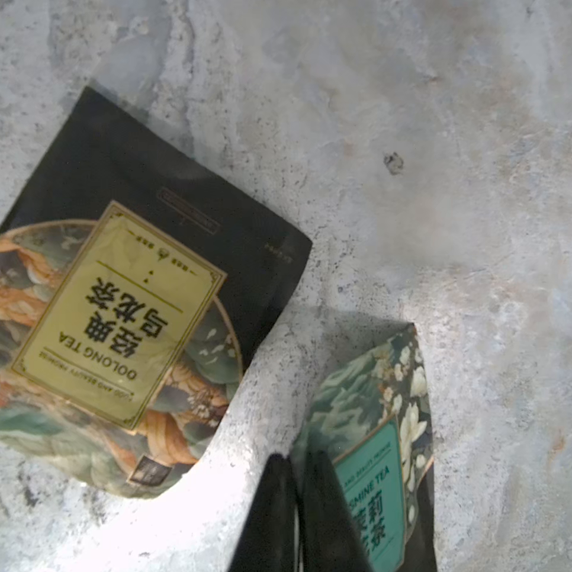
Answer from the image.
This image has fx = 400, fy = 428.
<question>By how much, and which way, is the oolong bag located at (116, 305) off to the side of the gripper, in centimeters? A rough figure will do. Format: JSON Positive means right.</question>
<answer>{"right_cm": -5}</answer>
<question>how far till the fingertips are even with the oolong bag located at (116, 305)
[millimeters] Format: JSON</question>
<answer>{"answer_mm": 30}</answer>
